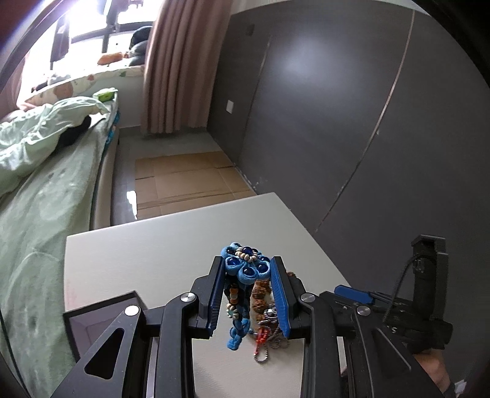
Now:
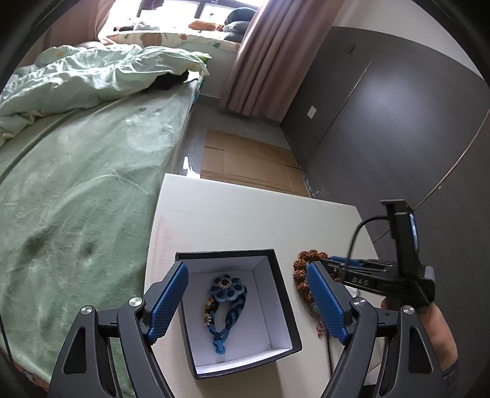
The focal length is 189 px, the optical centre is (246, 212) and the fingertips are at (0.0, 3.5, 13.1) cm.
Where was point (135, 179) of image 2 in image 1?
[48, 250]
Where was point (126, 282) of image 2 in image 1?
[60, 341]
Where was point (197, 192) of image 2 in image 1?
[98, 243]
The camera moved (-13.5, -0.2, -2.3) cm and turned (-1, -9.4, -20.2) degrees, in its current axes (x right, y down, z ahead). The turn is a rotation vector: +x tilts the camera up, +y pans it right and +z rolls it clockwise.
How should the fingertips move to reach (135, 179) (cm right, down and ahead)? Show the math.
Match in image 1: (48, 250)
Lens distortion: too large to triangulate
Depth ~ 25.7 cm
Right of the camera ~ -17.4 cm
Down from the camera ~ -5.3 cm
From the fingertips = (right, down, depth) - fingertips = (-17.4, -5.3, 25.7) - (0.0, 3.5, 13.1) = (-17.4, -8.8, 12.6) cm
Between the fingers? no
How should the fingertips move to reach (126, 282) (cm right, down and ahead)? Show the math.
Match in image 1: (60, 341)
Lens distortion: too large to triangulate
Depth ~ 17.0 cm
Right of the camera ~ -13.4 cm
Down from the camera ~ 7.8 cm
From the fingertips = (right, down, depth) - fingertips = (-13.4, 7.8, 17.0) - (0.0, 3.5, 13.1) = (-13.4, 4.3, 3.9) cm
Between the fingers? no
